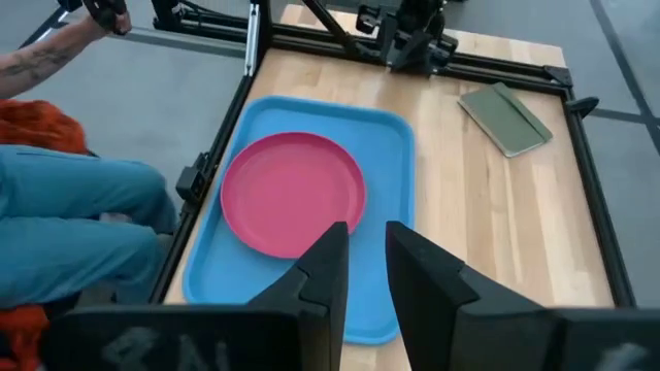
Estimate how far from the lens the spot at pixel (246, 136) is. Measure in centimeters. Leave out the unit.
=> 68.0
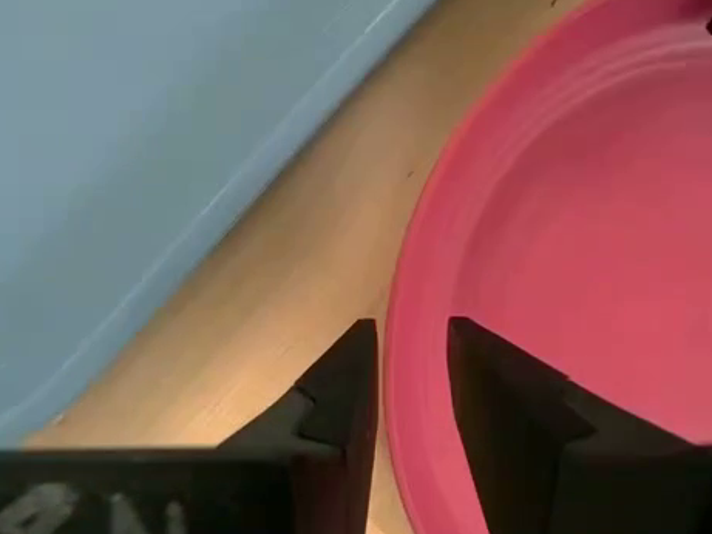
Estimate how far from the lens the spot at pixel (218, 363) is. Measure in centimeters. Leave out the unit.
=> 17.1
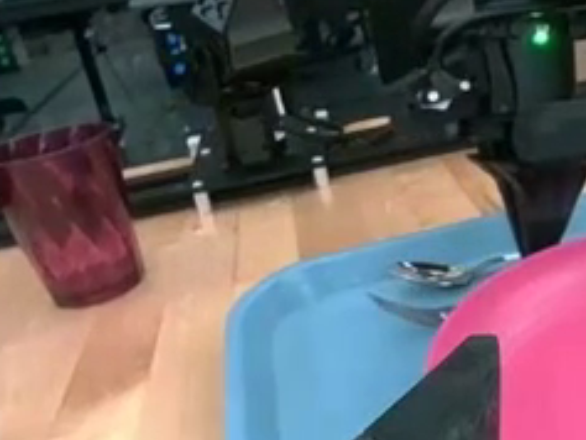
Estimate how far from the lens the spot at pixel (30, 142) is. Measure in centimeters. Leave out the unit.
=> 64.2
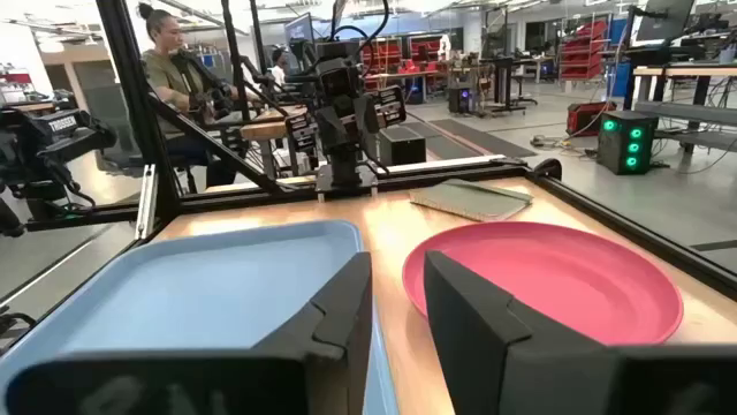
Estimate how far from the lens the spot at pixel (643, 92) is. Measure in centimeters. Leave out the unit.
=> 330.5
